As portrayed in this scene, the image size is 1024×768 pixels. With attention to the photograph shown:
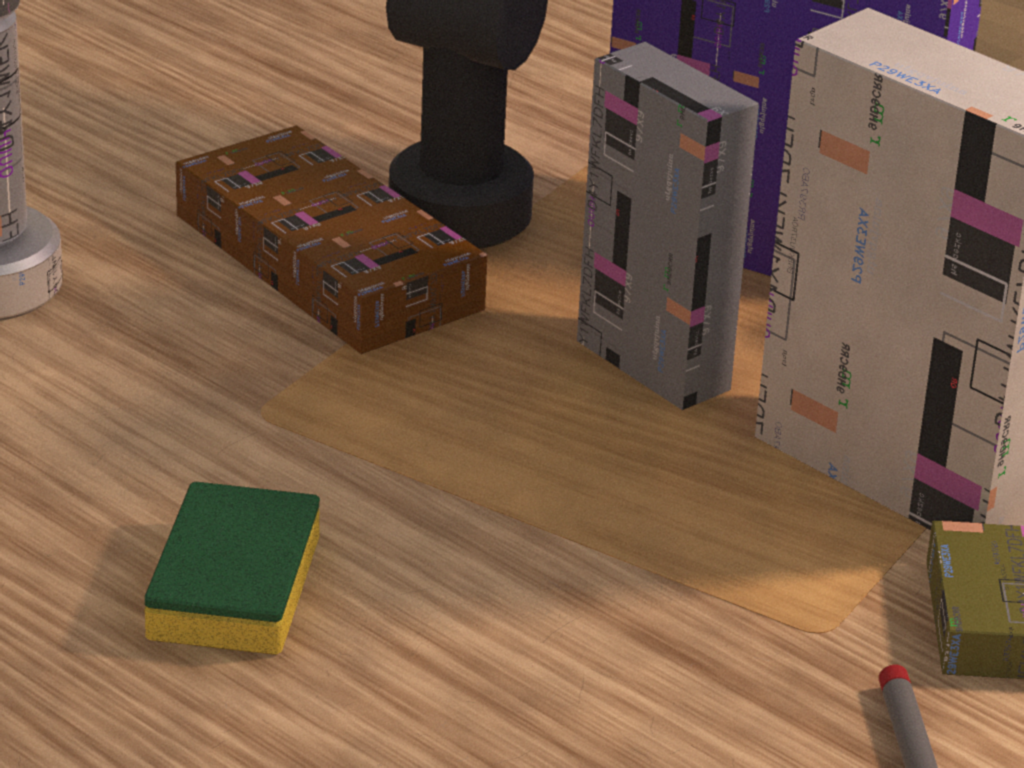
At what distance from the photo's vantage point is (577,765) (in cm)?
130.4

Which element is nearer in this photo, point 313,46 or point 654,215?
point 654,215

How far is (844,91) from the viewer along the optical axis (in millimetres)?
1404

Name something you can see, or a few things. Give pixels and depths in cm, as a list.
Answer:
- sponge (233, 568): 137.6 cm

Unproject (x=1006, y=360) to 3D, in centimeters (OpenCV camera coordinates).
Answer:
(23.7, -1.1, 139.3)

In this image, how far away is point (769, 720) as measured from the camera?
133.7 centimetres

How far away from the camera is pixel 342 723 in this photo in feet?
4.34

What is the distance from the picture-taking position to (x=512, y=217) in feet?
5.56

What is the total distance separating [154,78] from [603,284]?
43.0 cm

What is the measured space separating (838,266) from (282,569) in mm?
317

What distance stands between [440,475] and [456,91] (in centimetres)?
26.9

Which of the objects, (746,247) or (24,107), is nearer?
(746,247)

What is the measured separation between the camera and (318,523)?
1434 millimetres

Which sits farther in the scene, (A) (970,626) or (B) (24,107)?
(B) (24,107)

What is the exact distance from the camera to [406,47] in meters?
1.92

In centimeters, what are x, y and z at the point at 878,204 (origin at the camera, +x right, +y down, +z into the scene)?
(17.9, -8.8, 141.5)

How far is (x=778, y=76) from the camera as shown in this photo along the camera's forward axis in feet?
5.31

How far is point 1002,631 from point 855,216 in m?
0.22
